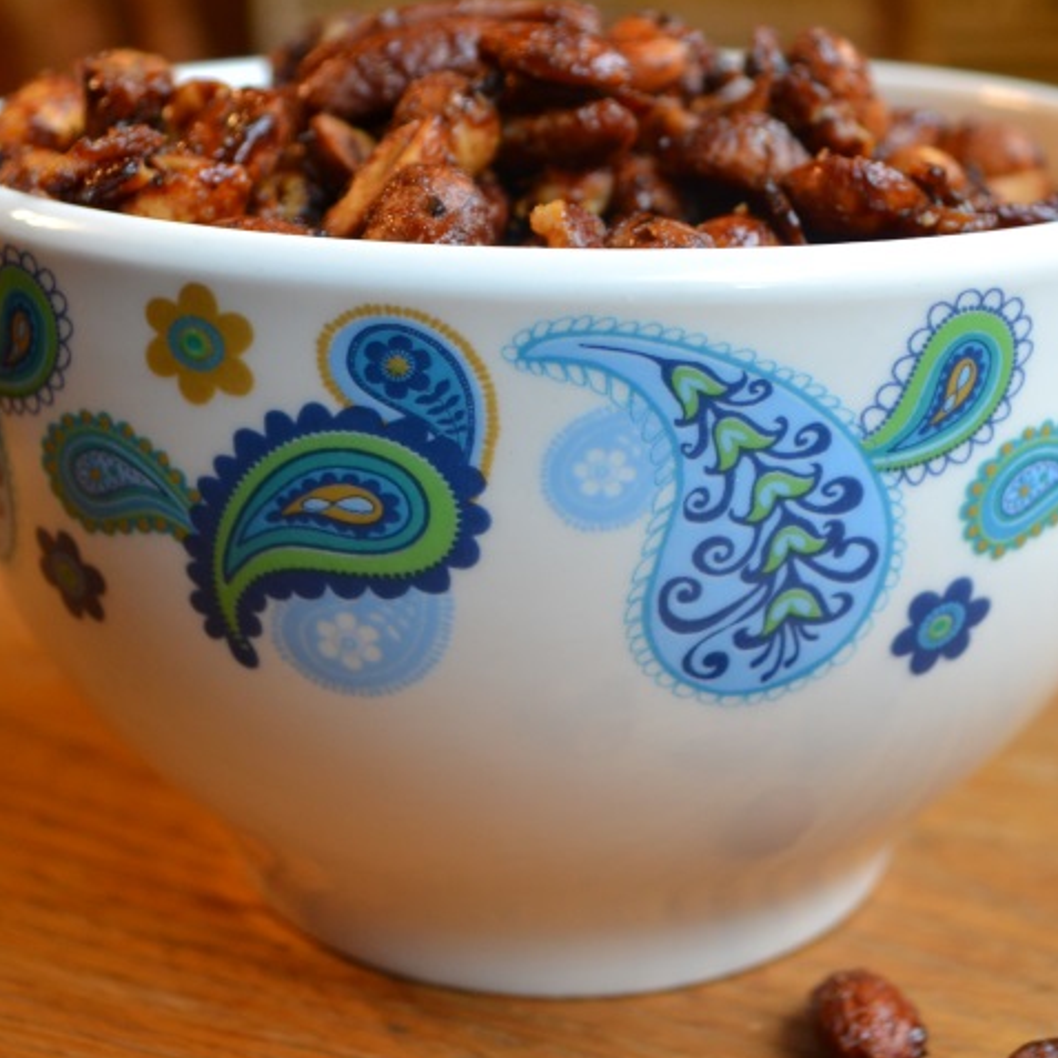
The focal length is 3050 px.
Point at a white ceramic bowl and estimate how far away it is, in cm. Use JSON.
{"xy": [577, 533], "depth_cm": 34.2}
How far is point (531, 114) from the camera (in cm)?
39.2
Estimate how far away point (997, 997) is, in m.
0.39
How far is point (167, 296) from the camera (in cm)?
34.1
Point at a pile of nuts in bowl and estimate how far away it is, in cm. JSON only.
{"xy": [531, 140], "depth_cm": 38.9}
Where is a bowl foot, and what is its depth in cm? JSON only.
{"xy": [575, 950], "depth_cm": 38.6}
